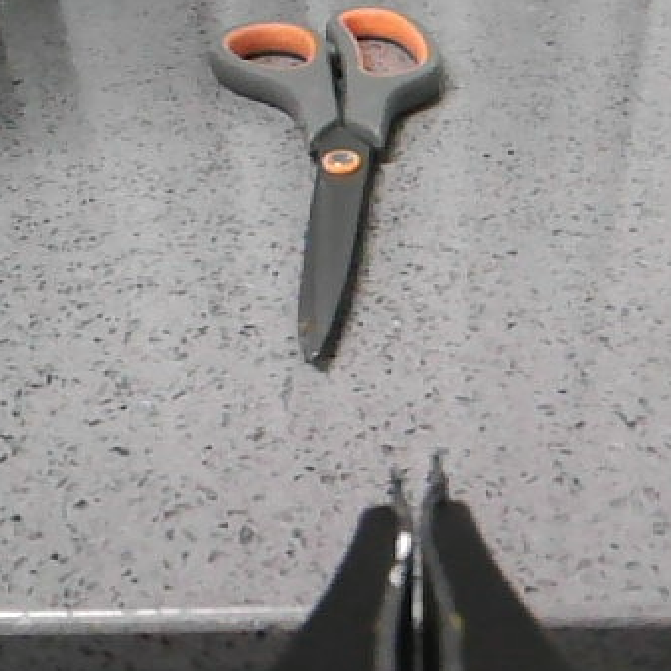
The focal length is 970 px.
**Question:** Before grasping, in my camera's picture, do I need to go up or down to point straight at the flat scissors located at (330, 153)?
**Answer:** up

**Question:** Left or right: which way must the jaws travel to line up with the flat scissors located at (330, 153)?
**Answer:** left

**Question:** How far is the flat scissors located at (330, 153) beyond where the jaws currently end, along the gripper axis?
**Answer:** 179 mm

